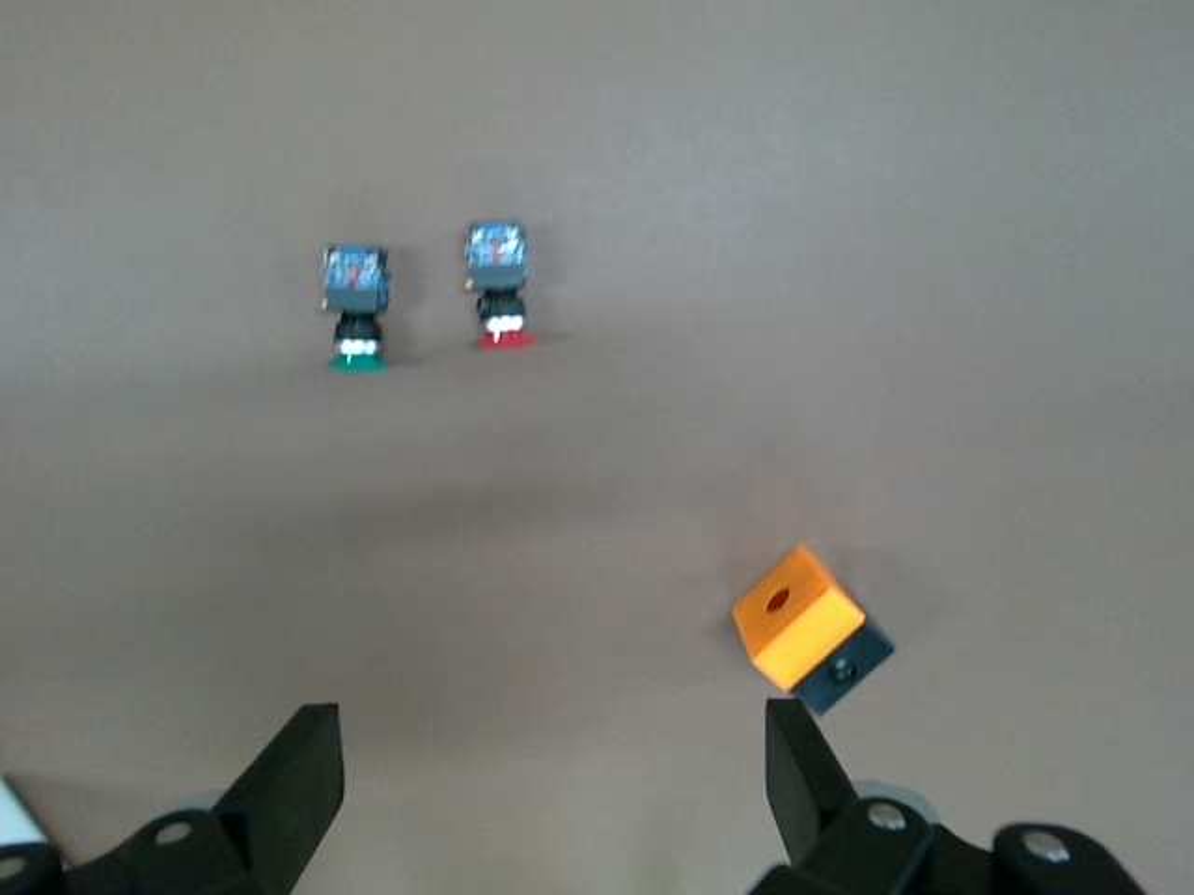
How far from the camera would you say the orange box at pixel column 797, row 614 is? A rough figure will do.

47 cm.

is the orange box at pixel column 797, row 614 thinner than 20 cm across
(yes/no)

Yes.

